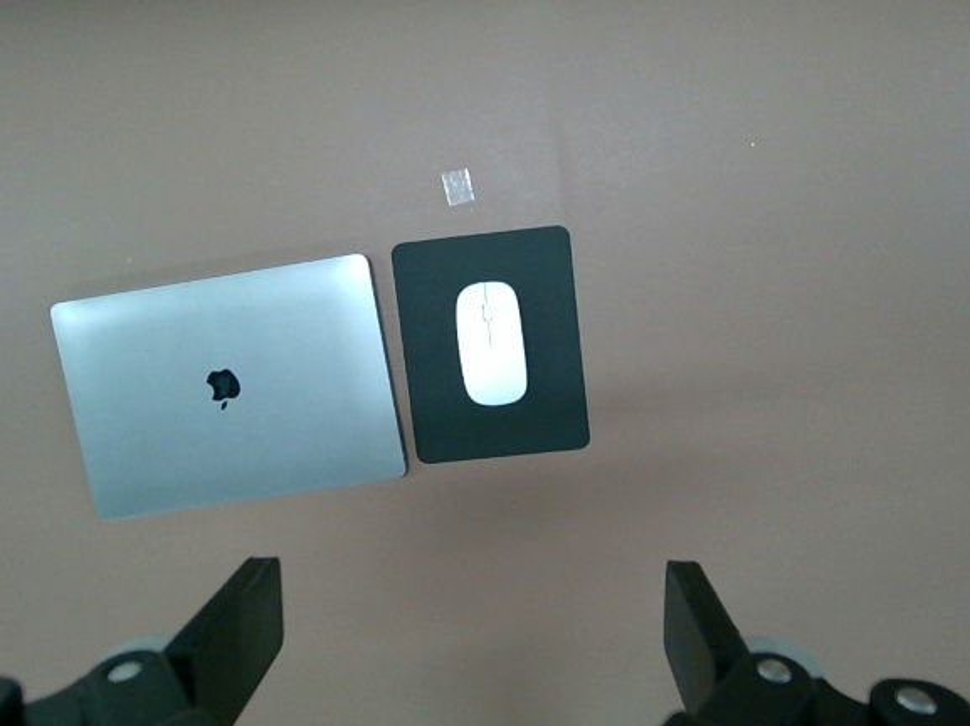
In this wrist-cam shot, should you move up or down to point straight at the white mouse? Looks like up.
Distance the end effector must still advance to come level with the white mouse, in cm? Something like 43.6 cm.
